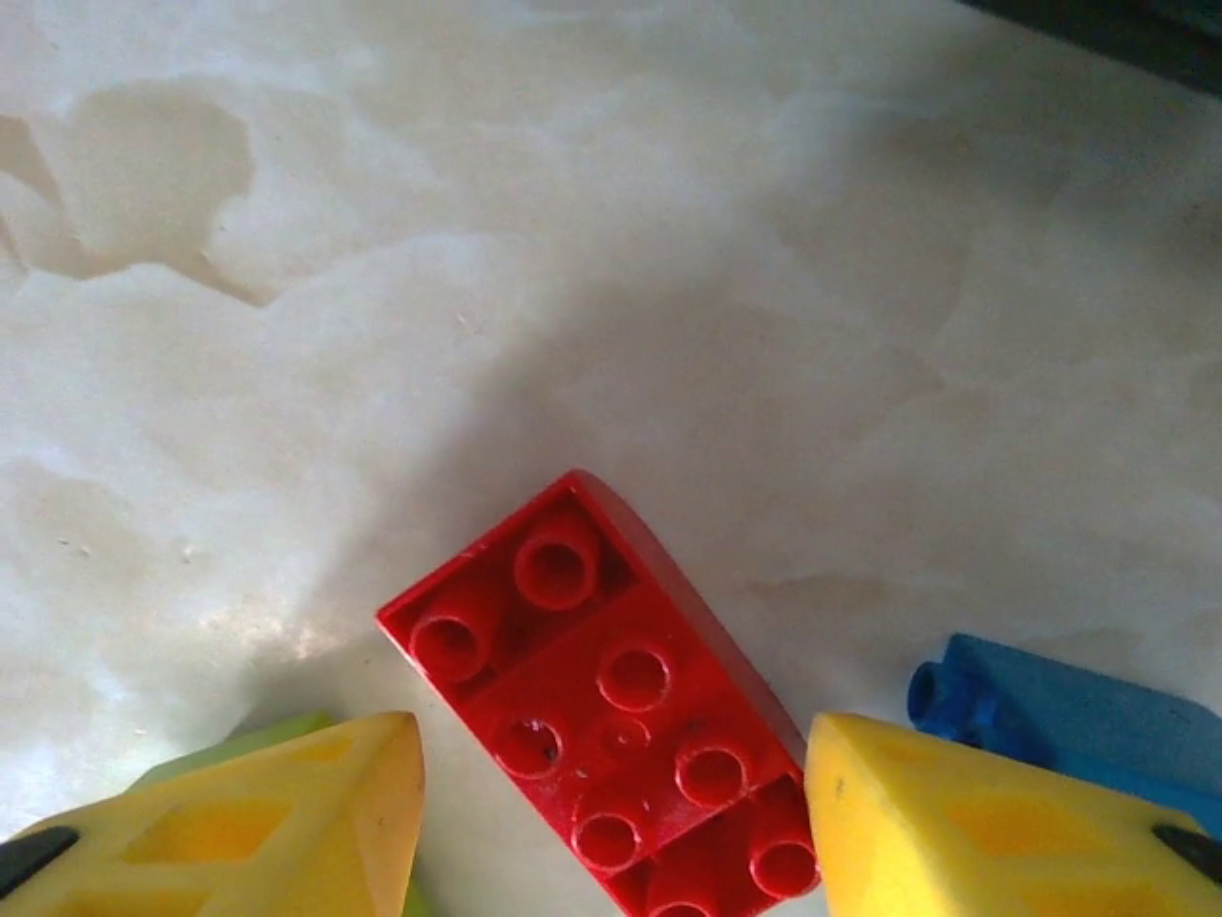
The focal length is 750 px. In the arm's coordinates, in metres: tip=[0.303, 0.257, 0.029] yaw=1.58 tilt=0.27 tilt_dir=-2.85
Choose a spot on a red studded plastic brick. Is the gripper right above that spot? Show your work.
Red studded plastic brick: at (611, 717)
Spot straight below the gripper: (617, 744)
Gap right in the picture: about -0.001 m
Gap up in the picture: about 0.004 m
Picture right, in the arm's axes = (cos(yaw), sin(yaw)) = (cos(1.58), sin(1.58)) = (-0.009, 1.000)
Picture up, in the arm's axes = (-sin(yaw), cos(yaw)) = (-1.000, -0.009)
Move = gap right * picture right + gap up * picture up = -0.001 * (-0.009, 1.000) + 0.004 * (-1.000, -0.009) = (-0.004, -0.001) m
New position = tip + move = (0.303, 0.257) + (-0.004, -0.001) = (0.299, 0.256) m
Distance to move = sqrt((-0.004)^2 + (-0.001)^2) = 0.004 m
Lined up (within 0.02 m)? 0.004 < 0.02, so yes
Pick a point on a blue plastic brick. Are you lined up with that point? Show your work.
Blue plastic brick: at (1070, 717)
Spot straight below the gripper: (617, 744)
Gap right in the picture: about 0.057 m
Gap up in the picture: about 0.003 m
Picture right, in the arm's axes = (cos(yaw), sin(yaw)) = (cos(1.58), sin(1.58)) = (-0.009, 1.000)
Picture up, in the arm's axes = (-sin(yaw), cos(yaw)) = (-1.000, -0.009)
Move = gap right * picture right + gap up * picture up = 0.057 * (-0.009, 1.000) + 0.003 * (-1.000, -0.009) = (-0.004, 0.057) m
New position = tip + move = (0.303, 0.257) + (-0.004, 0.057) = (0.299, 0.314) m
Distance to move = sqrt((-0.004)^2 + 0.057^2) = 0.057 m
Lined up (within 0.02 m)? 0.057 >= 0.02, so no
